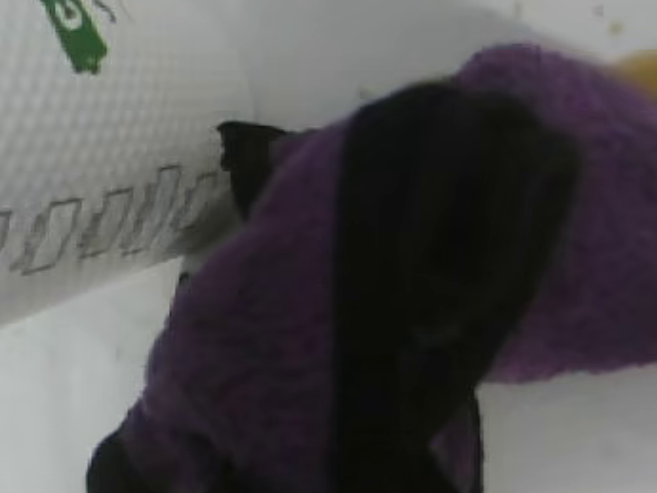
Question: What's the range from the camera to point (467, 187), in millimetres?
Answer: Around 108 mm.

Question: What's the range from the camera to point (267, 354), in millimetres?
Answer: Around 102 mm.

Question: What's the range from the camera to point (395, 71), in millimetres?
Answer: Around 170 mm.

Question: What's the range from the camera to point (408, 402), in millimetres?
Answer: Around 103 mm.

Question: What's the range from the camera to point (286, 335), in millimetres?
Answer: Around 102 mm.

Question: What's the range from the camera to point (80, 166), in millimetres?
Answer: Around 133 mm.

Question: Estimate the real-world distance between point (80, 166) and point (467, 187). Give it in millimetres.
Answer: Around 55 mm.

